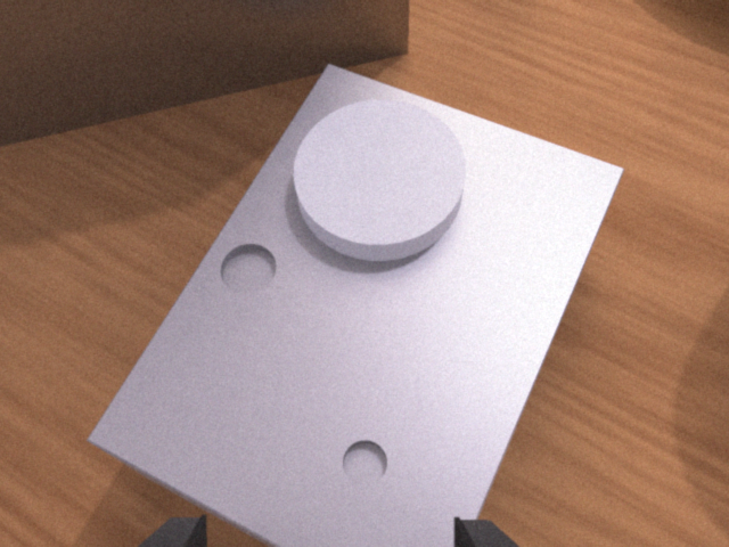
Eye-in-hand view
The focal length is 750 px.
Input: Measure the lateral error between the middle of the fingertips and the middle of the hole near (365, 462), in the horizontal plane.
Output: 0.025 meters
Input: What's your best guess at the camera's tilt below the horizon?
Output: 64 degrees
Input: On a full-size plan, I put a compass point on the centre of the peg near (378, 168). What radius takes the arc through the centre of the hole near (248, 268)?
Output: 0.048 meters
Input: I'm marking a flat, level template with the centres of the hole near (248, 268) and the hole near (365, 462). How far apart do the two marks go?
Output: 0.067 meters
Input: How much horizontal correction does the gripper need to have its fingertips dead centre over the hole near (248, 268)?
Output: 0.086 meters
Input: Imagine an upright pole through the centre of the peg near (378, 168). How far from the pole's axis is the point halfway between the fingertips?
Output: 0.109 meters
